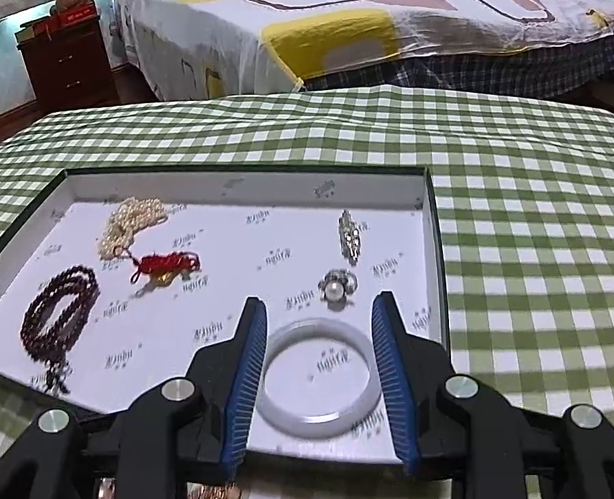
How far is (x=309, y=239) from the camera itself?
29.9 centimetres

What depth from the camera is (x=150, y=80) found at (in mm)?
1448

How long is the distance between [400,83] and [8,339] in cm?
62.1

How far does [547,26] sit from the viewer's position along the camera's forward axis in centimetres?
76.2

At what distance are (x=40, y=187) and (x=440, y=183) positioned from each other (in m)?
0.419

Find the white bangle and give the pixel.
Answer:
(319, 377)

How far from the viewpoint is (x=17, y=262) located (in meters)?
0.297

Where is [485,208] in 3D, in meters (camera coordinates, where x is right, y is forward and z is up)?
(0.139, 0.307, 0.030)

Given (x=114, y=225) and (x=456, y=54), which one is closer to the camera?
(x=114, y=225)

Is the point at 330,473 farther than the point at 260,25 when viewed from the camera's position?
No

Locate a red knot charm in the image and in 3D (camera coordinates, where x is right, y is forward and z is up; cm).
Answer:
[164,267], at (-9.7, 27.7, -1.4)

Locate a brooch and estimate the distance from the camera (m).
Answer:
[348,236], 0.288 m

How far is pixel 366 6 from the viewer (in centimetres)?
60.1

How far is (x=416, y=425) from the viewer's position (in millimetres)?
75

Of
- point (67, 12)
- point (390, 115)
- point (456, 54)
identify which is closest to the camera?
point (390, 115)

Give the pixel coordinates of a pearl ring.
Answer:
[337,286]

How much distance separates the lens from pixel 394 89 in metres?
0.508

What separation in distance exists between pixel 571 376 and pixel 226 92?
0.661 meters

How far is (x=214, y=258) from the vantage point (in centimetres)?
29.4

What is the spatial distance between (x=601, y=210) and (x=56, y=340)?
42.3 cm

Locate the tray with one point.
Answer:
(430, 236)

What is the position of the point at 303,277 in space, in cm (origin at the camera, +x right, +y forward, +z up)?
(-0.2, 27.4, -1.8)
